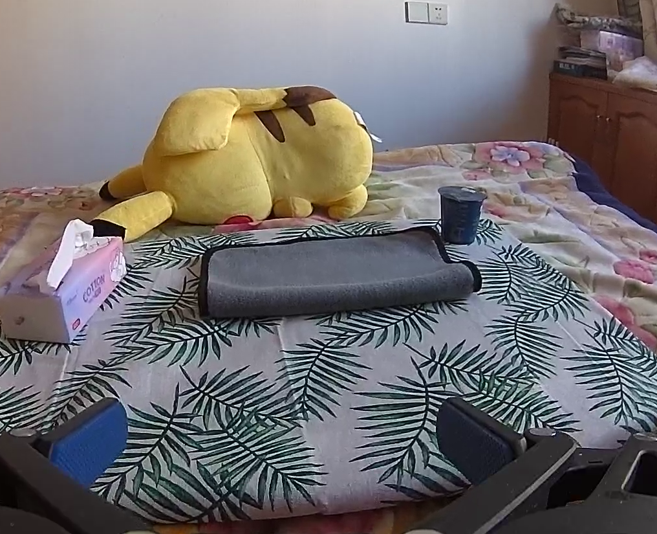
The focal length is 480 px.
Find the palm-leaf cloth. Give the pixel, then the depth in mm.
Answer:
(281,380), 383 mm

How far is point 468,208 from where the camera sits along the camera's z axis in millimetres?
629

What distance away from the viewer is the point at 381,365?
40.3cm

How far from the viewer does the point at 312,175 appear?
2.572 feet

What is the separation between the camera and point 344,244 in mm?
621

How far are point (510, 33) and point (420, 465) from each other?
1.95 meters

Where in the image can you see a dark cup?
(462, 213)

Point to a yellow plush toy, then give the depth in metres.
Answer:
(262, 160), 0.767 metres

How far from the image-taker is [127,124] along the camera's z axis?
5.426 feet

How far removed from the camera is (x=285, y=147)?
77.1 cm

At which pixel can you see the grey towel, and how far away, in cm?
(336, 273), 53.8 cm

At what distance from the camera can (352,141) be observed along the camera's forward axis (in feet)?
2.57

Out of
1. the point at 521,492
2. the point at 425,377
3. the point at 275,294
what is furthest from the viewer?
the point at 275,294

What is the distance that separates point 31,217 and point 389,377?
0.74 meters

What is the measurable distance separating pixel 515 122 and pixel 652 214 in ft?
2.46

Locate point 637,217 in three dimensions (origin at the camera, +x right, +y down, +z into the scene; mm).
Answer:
(644, -108, 848)

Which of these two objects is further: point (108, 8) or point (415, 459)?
point (108, 8)

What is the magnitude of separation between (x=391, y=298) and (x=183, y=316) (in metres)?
0.21

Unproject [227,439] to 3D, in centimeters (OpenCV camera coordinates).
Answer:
(-7.0, 12.2, 31.9)

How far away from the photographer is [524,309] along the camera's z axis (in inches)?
19.41

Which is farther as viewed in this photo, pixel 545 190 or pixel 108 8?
pixel 108 8
